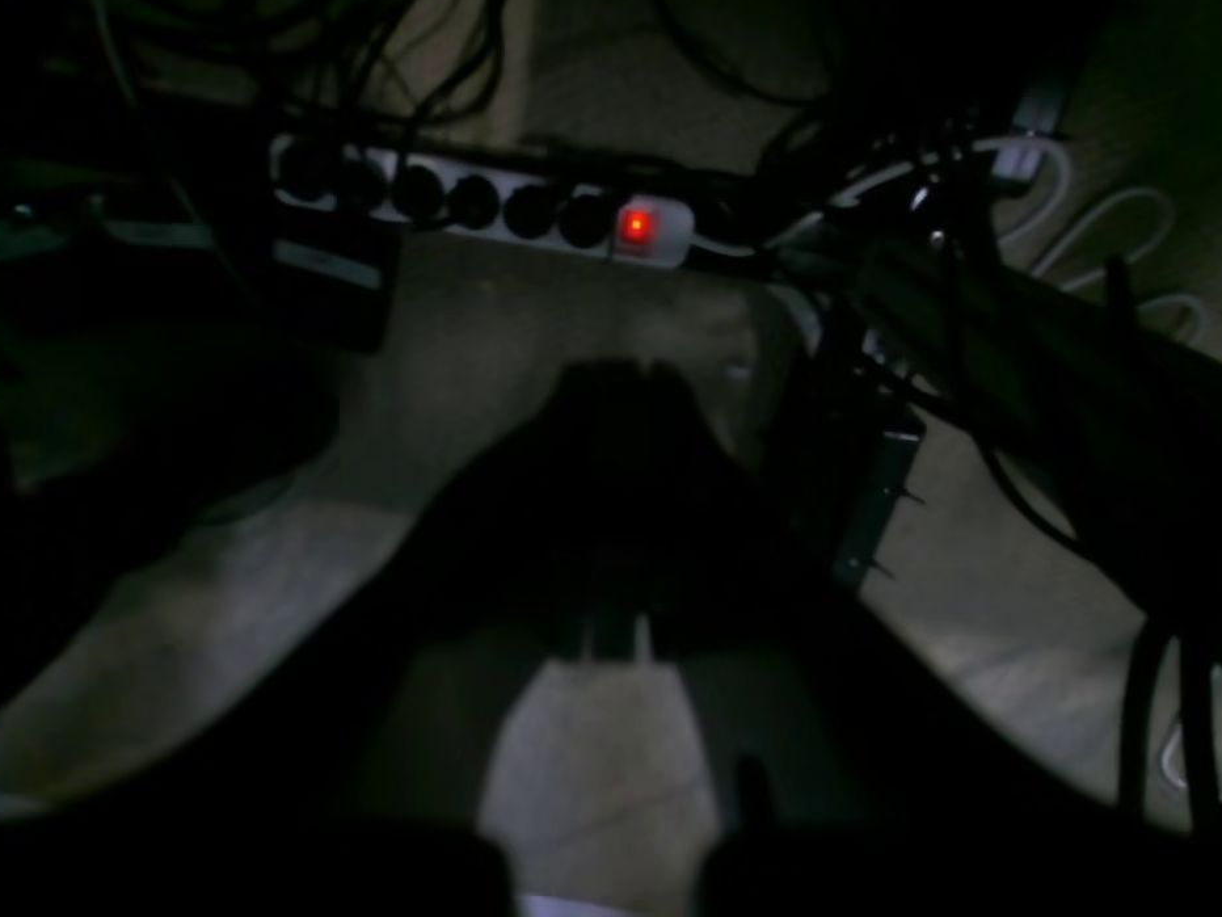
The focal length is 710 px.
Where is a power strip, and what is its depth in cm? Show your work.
Location: (635, 230)
Edges: (270, 165), (691, 237)
Apparent size = sqrt((691 - 270)^2 + (237 - 165)^2) = 427 px
Actual size ≈ 31.3 cm
Depth = focal length * actual size / apparent size = 710 * 31.3 / 427 = 52.0 cm
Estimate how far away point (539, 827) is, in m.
0.900
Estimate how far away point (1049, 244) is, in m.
0.605
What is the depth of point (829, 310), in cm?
58.4
